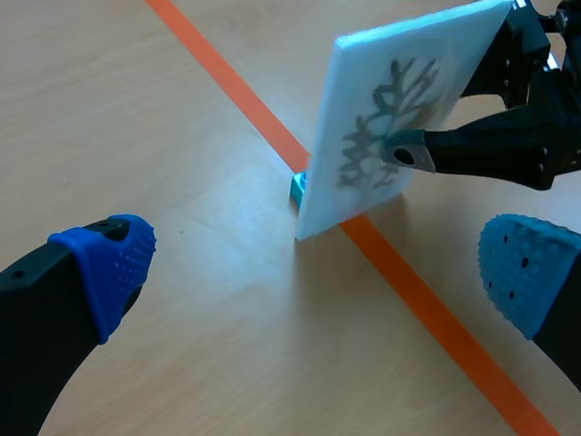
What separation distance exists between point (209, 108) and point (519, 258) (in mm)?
261

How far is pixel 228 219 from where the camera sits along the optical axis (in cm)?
27.0

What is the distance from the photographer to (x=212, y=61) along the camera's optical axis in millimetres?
330

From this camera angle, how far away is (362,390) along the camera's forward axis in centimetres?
23.1

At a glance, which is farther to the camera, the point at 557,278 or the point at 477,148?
the point at 477,148

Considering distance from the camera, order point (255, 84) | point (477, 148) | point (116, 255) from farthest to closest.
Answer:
point (255, 84), point (477, 148), point (116, 255)

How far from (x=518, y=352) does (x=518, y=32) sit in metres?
0.179

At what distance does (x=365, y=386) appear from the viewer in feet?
0.760

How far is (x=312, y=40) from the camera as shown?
35.0 centimetres

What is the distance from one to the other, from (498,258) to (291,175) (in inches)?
7.88

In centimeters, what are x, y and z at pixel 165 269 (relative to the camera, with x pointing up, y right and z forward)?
(-3.1, -7.7, 25.2)

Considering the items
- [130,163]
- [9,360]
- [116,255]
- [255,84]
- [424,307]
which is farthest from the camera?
[255,84]

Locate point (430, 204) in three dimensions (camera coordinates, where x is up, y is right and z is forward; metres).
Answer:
(0.009, 0.097, 0.287)

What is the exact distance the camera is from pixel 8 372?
0.069 metres

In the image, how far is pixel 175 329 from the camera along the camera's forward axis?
23.6 cm

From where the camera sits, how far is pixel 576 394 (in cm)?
23.9

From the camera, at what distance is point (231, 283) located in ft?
0.824

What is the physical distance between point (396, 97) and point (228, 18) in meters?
0.227

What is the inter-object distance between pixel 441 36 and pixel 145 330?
0.698 ft

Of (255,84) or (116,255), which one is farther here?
(255,84)

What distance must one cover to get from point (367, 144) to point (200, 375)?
154mm

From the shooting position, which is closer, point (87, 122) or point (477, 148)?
point (477, 148)

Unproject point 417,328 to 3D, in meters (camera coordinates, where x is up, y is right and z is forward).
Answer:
(-0.067, 0.076, 0.248)
